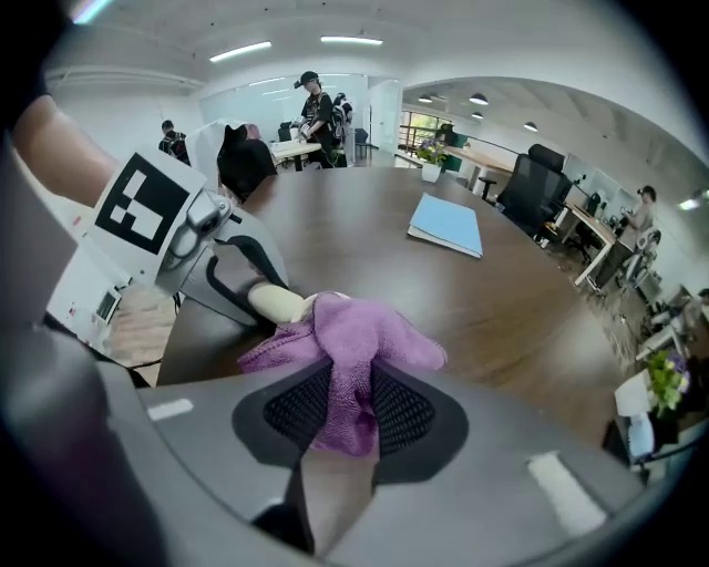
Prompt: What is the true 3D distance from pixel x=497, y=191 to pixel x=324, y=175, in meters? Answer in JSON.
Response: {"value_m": 2.257}

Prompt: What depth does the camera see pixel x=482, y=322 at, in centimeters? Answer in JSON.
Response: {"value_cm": 18.6}

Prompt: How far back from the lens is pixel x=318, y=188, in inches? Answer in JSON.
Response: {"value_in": 18.8}

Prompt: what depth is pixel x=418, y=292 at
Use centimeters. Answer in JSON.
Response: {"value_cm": 22.0}

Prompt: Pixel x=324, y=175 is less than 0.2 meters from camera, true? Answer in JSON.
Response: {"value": false}

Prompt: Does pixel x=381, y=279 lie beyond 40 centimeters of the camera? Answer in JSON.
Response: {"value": false}

